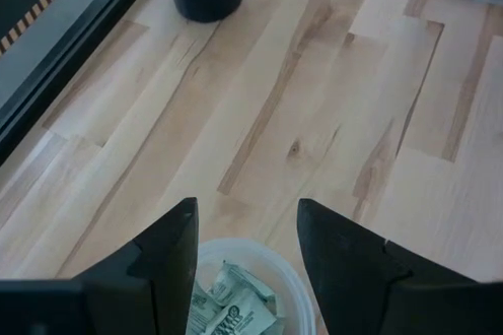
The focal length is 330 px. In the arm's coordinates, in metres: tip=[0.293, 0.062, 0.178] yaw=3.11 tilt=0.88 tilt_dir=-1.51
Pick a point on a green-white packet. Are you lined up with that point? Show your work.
Green-white packet: at (243, 319)
Where the gripper would land, going straight down: (256, 281)
Gap right in the image ≈ -0.010 m
Gap up in the image ≈ -0.024 m
Image right, in the arm's axes = (cos(yaw), sin(yaw)) = (cos(3.11), sin(3.11)) = (-1.000, 0.032)
Image up, in the arm's axes = (-sin(yaw), cos(yaw)) = (-0.032, -1.000)
Move = gap right × image right + gap up × image up = -0.010 × (-1.000, 0.032) + (-0.024) × (-0.032, -1.000) = (0.011, 0.024) m
Goal = tip + move = (0.293, 0.062) + (0.011, 0.024) = (0.304, 0.086) m
Distance to move = √(0.011² + 0.024²) = 0.026 m
Lined up (within 0.02 m)? 0.026 ≥ 0.02, so no
